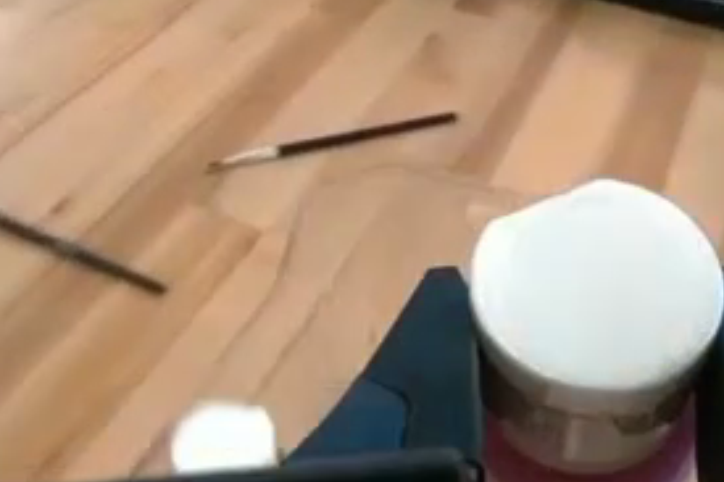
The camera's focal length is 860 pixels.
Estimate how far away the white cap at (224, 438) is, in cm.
22.5
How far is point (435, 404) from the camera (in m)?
0.074
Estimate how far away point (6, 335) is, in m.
0.369
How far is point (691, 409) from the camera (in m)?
0.094
